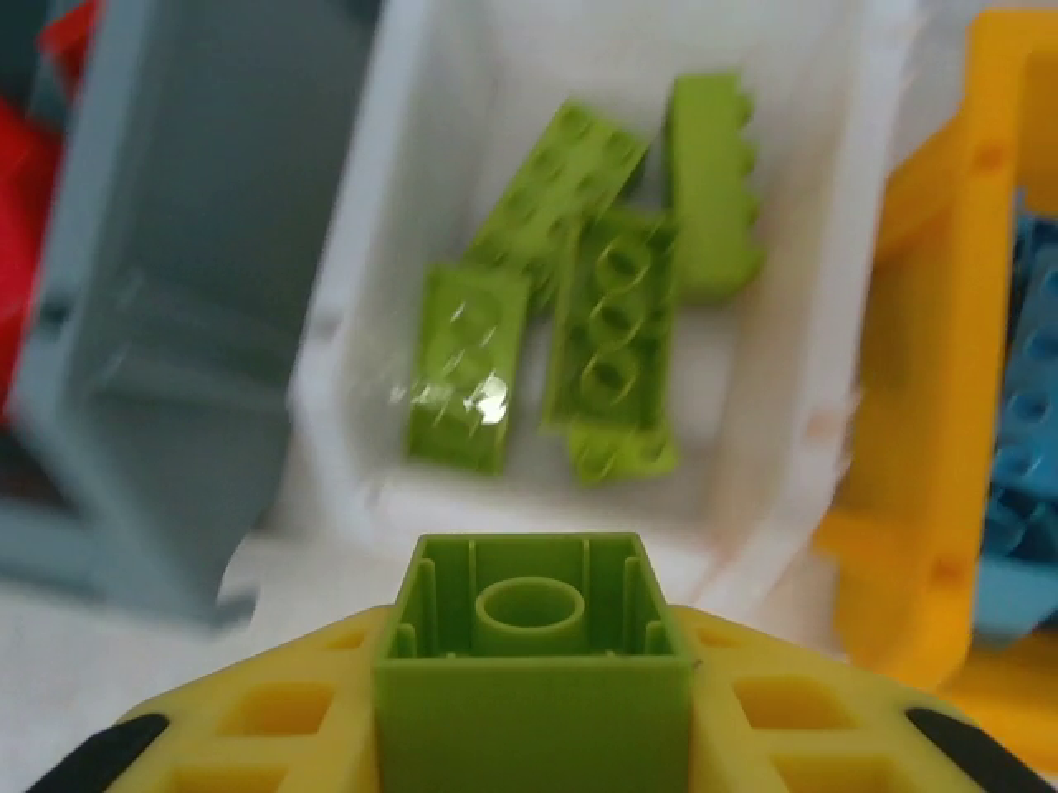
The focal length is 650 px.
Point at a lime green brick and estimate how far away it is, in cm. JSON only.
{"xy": [711, 157], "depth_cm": 18.7}
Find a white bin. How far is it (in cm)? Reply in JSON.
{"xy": [471, 75], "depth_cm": 19.5}
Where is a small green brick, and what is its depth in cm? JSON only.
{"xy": [475, 309], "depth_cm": 19.7}
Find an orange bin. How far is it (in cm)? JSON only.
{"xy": [901, 527], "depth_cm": 14.4}
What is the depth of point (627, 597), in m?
0.090
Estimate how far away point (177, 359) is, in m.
0.141
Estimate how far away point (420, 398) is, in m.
0.197
